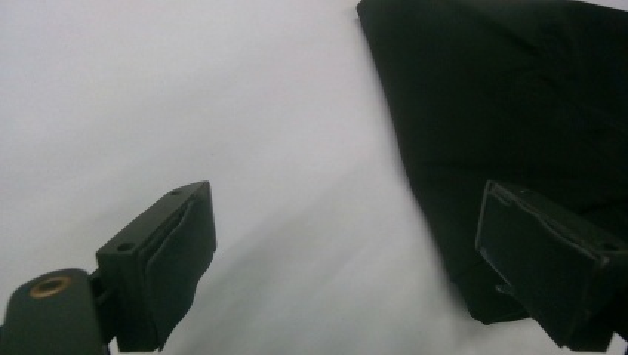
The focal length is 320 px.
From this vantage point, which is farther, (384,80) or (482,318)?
(384,80)

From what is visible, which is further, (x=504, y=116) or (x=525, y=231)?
(x=504, y=116)

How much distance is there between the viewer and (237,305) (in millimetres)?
122

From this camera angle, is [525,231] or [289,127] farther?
[289,127]

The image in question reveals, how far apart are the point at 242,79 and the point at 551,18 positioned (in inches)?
8.42

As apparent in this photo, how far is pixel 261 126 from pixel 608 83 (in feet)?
0.71

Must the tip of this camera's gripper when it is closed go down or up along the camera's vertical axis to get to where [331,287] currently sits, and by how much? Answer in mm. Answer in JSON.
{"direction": "down", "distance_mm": 37}

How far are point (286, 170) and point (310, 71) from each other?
0.07 meters

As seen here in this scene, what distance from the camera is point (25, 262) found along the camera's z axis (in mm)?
117

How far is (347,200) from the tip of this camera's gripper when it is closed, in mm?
38

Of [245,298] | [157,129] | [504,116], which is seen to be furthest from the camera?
[504,116]

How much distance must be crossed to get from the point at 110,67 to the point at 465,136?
7.36 inches

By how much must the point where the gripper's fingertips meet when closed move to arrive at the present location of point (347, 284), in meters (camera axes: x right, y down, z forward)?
(0.004, 0.037, 0.019)

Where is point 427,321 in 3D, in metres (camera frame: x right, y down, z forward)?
(0.046, 0.059, 0.131)

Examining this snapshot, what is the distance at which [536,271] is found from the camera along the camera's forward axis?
73 mm

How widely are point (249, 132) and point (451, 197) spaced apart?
101 millimetres

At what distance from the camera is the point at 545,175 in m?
0.17

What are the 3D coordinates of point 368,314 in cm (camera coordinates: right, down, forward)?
(2.2, 5.5, 12.9)

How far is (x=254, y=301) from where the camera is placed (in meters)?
0.12

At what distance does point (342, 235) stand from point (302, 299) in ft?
0.10

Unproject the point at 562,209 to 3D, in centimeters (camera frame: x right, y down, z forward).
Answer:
(5.9, 0.8, 7.6)

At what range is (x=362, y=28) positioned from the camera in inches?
8.30

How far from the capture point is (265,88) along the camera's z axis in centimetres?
17.4

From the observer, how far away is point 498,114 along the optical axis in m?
0.18

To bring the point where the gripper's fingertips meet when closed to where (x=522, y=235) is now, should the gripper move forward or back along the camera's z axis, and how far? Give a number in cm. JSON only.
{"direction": "back", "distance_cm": 3.6}

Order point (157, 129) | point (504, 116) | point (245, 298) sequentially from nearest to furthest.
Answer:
point (245, 298) < point (157, 129) < point (504, 116)

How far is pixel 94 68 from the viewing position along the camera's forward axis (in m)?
0.16
